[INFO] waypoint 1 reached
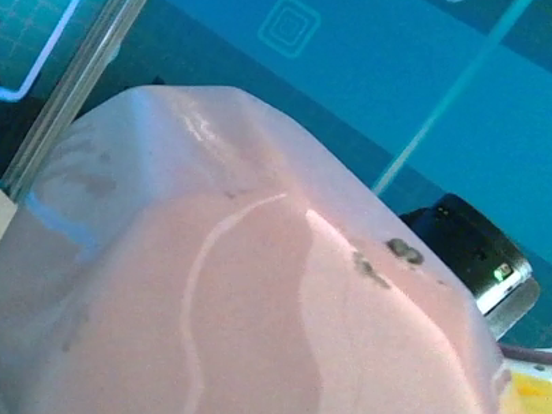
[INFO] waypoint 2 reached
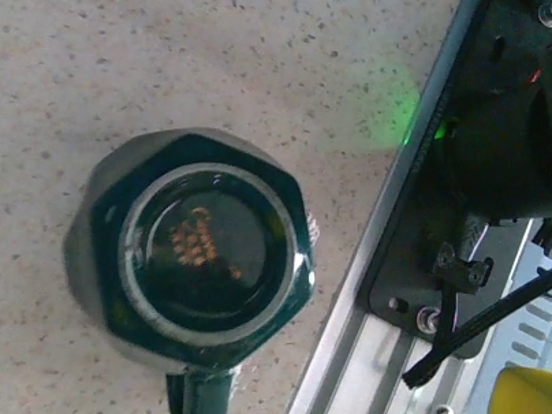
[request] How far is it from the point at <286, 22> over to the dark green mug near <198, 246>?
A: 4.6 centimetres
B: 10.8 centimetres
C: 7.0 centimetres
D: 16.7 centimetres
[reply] D
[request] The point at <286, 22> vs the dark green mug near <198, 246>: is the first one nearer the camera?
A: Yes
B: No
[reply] B
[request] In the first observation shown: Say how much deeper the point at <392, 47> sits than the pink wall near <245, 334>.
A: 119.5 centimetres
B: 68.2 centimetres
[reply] B
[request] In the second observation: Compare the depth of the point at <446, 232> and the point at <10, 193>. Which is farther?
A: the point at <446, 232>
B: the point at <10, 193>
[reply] A
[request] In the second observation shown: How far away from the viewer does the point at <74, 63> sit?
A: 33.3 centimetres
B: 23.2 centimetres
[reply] B
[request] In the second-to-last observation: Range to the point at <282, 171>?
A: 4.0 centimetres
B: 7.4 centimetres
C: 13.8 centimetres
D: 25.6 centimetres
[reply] B
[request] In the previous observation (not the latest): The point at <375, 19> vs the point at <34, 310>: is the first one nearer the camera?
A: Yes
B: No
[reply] B
